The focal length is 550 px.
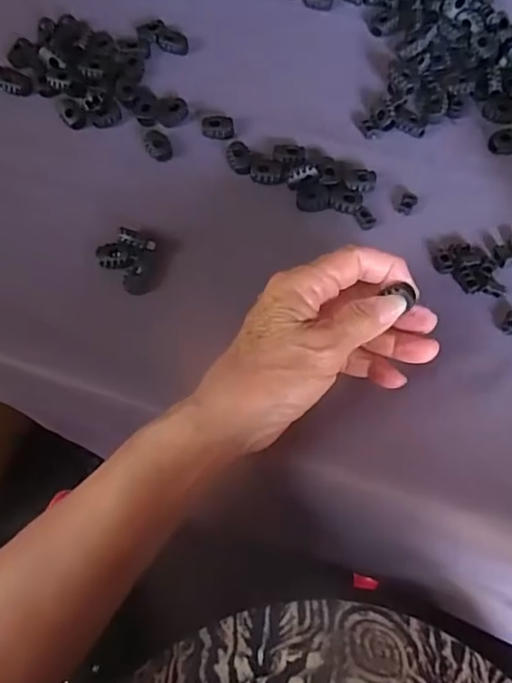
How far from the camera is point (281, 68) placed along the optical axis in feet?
1.374

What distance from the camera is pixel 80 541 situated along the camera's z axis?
0.251 metres

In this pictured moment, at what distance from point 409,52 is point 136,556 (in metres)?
0.384

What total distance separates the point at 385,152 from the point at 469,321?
132mm

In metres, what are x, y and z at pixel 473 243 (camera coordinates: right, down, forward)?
(0.143, -0.064, 0.359)

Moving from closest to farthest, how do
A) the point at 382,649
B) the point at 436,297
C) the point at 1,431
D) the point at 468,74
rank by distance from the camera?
the point at 382,649 → the point at 436,297 → the point at 468,74 → the point at 1,431

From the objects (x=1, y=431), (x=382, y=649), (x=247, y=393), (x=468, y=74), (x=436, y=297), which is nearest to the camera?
(x=247, y=393)

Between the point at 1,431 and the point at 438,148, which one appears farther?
the point at 1,431

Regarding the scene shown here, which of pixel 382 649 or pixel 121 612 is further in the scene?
pixel 121 612

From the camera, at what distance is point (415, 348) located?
0.997ft

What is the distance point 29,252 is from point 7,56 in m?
0.163

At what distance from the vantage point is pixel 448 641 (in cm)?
31.8

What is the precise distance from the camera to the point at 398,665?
28.7 centimetres

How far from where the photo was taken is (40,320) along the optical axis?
1.299ft

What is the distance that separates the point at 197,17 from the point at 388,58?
154 mm

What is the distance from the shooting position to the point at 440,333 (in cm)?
34.0

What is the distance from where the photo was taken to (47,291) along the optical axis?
393 mm

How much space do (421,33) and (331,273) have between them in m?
0.235

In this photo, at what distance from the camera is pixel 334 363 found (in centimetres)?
26.9

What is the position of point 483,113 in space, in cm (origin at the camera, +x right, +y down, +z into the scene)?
(16.2, -16.2, 38.8)

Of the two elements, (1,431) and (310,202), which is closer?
(310,202)

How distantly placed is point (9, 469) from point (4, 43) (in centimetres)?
55.4

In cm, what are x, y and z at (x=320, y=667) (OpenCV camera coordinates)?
(3.3, 16.8, 28.5)
